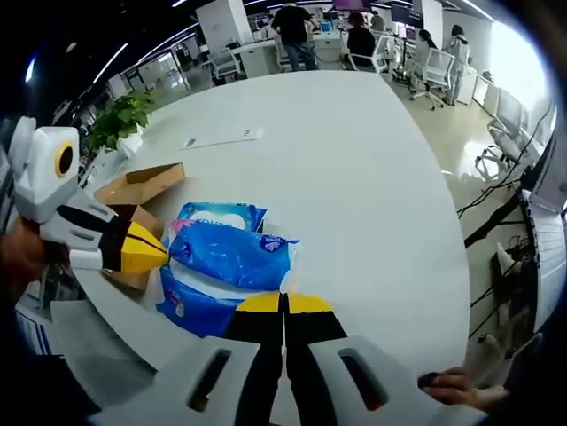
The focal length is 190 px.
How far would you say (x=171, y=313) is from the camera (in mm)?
121

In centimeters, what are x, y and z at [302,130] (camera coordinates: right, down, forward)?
(4.7, -19.7, 43.9)

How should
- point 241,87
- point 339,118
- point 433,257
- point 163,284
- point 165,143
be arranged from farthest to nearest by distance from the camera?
point 241,87 → point 165,143 → point 339,118 → point 433,257 → point 163,284

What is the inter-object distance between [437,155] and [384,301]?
1.763m

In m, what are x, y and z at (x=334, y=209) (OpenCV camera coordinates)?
(0.084, -0.001, 0.301)

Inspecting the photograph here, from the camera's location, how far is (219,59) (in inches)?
90.45

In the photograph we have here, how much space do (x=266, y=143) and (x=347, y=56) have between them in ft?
7.592

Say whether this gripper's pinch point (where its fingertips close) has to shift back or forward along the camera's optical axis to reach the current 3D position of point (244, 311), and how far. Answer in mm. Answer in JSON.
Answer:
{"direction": "back", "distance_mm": 45}

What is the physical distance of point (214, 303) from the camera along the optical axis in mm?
116

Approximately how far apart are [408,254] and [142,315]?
1.621 feet

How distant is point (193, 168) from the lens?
44.7 cm

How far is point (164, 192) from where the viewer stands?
42.3 centimetres

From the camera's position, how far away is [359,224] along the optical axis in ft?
0.909

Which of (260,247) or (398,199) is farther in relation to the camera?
(398,199)

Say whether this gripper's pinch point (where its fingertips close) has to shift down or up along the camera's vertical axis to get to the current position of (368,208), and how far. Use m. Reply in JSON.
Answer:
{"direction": "up", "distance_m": 0.058}

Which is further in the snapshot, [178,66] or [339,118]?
[178,66]

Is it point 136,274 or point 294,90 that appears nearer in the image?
point 136,274

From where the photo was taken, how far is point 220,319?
114 millimetres

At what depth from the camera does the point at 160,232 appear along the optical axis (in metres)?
0.338

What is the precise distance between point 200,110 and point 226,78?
2.889 meters

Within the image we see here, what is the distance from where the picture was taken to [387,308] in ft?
0.653

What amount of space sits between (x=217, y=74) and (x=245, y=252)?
3.598 m

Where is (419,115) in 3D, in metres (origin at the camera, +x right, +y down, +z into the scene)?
(1.648, -1.138, 1.608)

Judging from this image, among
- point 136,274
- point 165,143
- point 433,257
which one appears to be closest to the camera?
point 433,257

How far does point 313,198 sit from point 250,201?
115 millimetres

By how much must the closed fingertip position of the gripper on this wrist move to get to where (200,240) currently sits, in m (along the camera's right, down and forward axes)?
(-0.082, -0.030, 0.018)

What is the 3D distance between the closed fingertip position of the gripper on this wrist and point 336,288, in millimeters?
132
